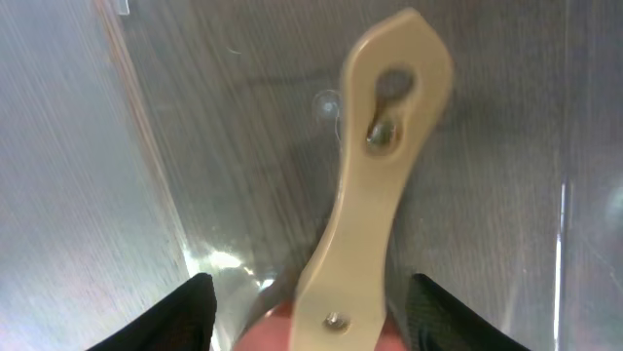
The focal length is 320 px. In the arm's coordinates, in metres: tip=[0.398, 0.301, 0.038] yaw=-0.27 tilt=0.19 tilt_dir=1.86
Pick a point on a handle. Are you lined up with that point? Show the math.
Handle: at (341, 283)
Where the gripper would land: (315, 251)
Offset right in the picture ≈ 0.010 m
Offset up in the picture ≈ -0.012 m
Picture right, in the arm's axes = (cos(yaw), sin(yaw)) = (cos(-0.27), sin(-0.27)) = (0.964, -0.267)
Picture up, in the arm's axes = (-sin(yaw), cos(yaw)) = (0.267, 0.964)
Move = offset right × picture right + offset up × picture up = 0.010 × (0.964, -0.267) + (-0.012) × (0.267, 0.964) = (0.006, -0.014) m
Goal = tip + move = (0.398, 0.301) + (0.006, -0.014) = (0.404, 0.287) m
Length of the move = √(0.006² + (-0.014)²) = 0.015 m
Lined up (within 0.02 m)? 0.015 < 0.02, so yes
